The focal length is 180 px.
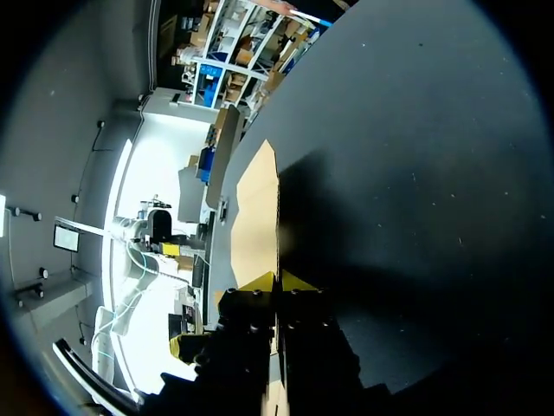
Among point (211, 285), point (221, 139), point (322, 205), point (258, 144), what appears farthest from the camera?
point (221, 139)

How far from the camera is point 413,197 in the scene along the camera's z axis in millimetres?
80

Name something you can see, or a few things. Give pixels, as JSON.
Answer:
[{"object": "box", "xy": [258, 217]}]

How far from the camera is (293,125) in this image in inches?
9.27

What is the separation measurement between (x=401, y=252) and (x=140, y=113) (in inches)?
169.69

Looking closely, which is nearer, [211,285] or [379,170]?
[379,170]

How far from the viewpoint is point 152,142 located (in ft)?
9.391

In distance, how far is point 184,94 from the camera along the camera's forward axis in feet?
9.519

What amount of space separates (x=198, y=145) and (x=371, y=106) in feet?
12.409

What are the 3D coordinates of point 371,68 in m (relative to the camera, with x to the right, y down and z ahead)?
(0.082, -0.123, 0.110)

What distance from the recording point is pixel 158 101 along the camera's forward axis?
2.707 m

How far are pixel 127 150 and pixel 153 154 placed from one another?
58.6 centimetres

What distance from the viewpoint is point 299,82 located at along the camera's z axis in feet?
0.805

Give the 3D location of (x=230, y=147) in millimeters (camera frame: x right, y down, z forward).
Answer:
(-569, -711, 2024)

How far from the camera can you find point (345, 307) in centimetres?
10.7

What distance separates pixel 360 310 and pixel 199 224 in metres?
1.478

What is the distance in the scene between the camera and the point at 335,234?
13.4cm

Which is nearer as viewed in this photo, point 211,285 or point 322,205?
point 322,205
